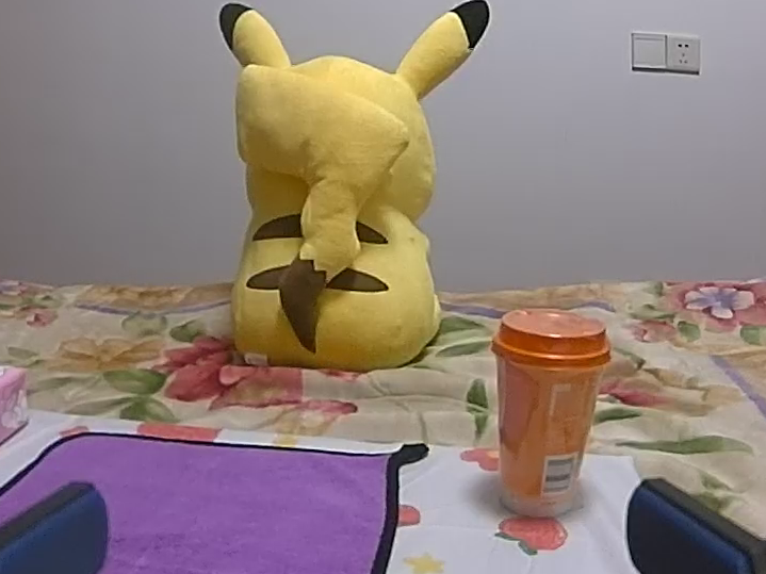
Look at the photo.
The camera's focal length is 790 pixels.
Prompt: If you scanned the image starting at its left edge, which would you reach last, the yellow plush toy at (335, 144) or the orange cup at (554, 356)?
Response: The orange cup

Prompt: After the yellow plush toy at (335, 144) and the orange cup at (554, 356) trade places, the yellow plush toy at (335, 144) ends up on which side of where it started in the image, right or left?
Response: Right

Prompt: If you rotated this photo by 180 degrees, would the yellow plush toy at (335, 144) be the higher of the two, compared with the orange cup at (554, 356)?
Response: No

